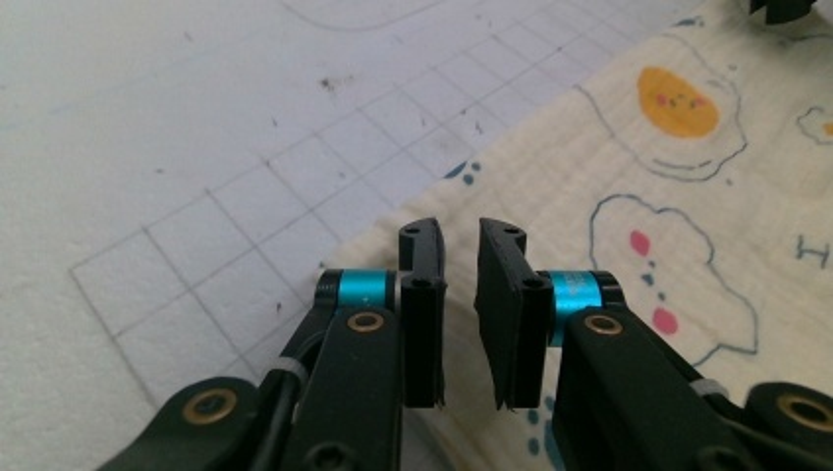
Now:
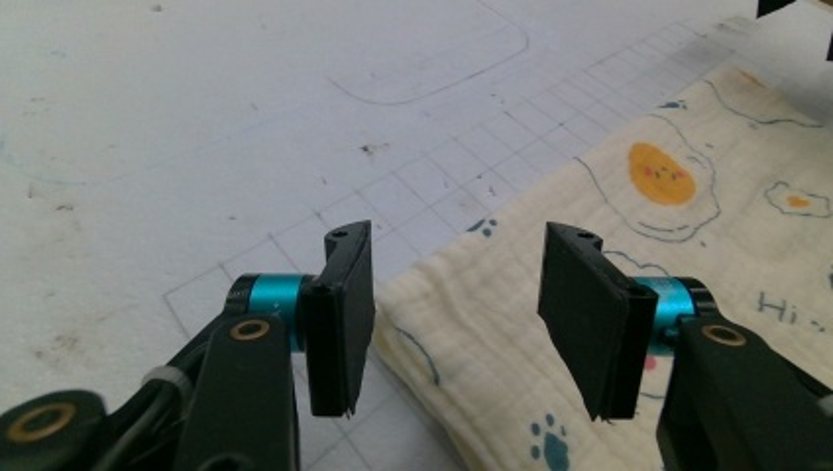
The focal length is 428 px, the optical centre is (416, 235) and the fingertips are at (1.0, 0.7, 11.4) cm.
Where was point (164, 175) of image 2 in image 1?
[71, 122]
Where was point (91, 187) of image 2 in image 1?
out of view
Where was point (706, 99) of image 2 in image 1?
[727, 13]
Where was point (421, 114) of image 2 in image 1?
[392, 41]
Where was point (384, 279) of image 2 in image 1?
[343, 240]
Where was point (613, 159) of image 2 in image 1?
[620, 87]
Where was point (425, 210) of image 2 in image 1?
[398, 154]
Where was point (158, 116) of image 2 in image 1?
[63, 50]
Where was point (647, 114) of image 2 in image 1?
[658, 34]
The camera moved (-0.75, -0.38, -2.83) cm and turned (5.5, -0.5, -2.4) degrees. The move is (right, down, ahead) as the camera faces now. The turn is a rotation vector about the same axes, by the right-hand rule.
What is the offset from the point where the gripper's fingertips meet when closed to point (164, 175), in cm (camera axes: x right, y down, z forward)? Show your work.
Same point in image 1: (71, 122)
Lens distortion: small
With the camera's turn undone = (71, 122) rotated by (-5.5, 0.5, 2.4) degrees = (89, 152)
Disparity in x = 89 - 164 = -75 px
Pixels from centre = 89 - 416 = -327 px
Depth = (focal length * move right - pixels from centre * move ahead) / disparity = (428 * (-0.75) - (-327) * (-2.83)) / (-75) = (-321 - 925.41) / (-75) = -1246.41 / (-75) = 16.6 cm
Right of the camera: about -9.9 cm
Down from the camera: about -2.4 cm
From the fingertips = (right, down, depth) - fingertips = (-9.9, -2.4, 16.6) - (1.0, 0.7, 11.4) = (-10.9, -3.1, 5.2) cm
Between the fingers? no
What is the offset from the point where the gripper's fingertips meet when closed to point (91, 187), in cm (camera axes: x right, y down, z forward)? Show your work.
Same point in image 1: out of view, so can't triangulate
Depth by eye: about 15.8 cm
Right of the camera: about -12.2 cm
Down from the camera: about -1.8 cm
From the fingertips = (right, down, depth) - fingertips = (-12.2, -1.8, 15.8) - (1.0, 0.7, 11.4) = (-13.2, -2.5, 4.4) cm
Between the fingers? no
